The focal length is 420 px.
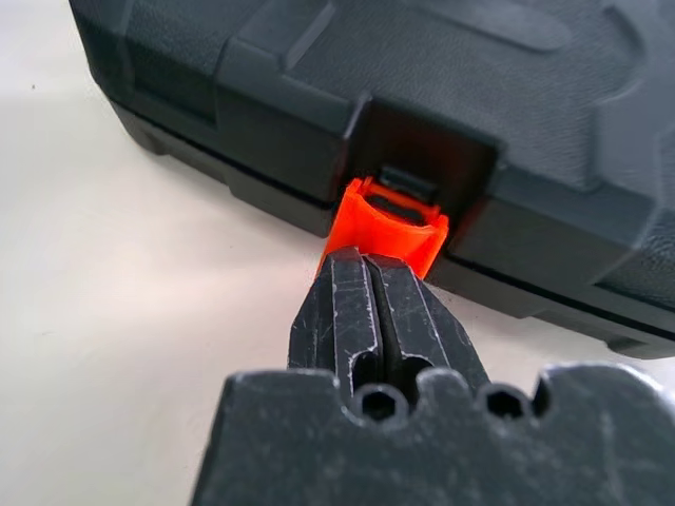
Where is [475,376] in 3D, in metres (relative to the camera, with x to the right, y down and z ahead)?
(0.020, 0.019, 0.060)

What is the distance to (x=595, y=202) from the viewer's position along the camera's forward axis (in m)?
0.10

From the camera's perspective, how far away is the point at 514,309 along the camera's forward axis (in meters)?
0.14

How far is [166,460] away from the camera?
0.12 meters

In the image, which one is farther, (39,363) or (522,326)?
(522,326)

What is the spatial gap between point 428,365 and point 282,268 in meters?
0.10

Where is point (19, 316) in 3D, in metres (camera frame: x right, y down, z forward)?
(-0.102, 0.022, 0.133)

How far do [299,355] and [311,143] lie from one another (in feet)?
0.22

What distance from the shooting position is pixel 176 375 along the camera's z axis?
13.2 cm

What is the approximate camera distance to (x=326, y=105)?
0.11 meters

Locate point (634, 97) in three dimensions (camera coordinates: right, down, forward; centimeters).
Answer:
(8.3, -4.2, 11.5)

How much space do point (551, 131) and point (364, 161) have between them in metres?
0.05

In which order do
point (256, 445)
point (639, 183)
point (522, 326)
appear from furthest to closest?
point (522, 326), point (639, 183), point (256, 445)

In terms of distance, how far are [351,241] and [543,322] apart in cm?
9.2

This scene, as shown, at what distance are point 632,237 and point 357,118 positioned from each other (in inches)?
2.91

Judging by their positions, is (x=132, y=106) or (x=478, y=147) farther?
(x=132, y=106)

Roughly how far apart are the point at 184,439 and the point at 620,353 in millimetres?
154

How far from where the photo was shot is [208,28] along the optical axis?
0.11m

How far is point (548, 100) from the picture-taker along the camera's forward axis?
0.369ft

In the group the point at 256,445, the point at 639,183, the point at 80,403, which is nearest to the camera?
the point at 256,445

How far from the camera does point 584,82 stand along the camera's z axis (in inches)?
4.61

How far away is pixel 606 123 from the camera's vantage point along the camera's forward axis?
0.11 metres
